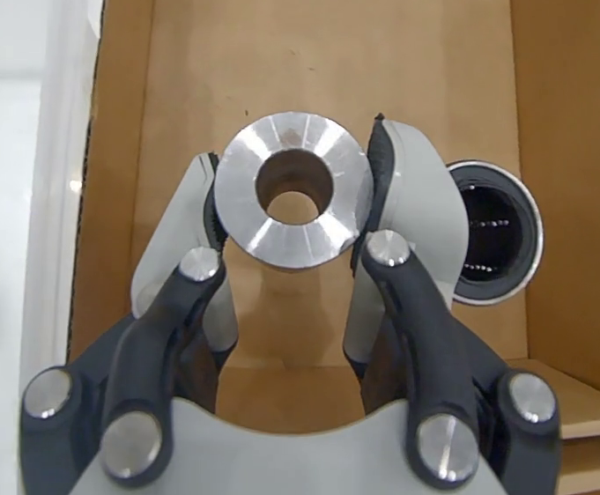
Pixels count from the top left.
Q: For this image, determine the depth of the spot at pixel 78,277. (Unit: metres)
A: 0.141
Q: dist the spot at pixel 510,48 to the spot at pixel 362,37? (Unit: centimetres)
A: 9.0
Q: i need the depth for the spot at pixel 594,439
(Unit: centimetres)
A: 18.1
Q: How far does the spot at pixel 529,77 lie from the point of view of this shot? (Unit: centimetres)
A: 21.4
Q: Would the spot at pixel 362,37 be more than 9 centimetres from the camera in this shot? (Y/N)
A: Y
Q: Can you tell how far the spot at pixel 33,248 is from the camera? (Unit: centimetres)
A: 10.8
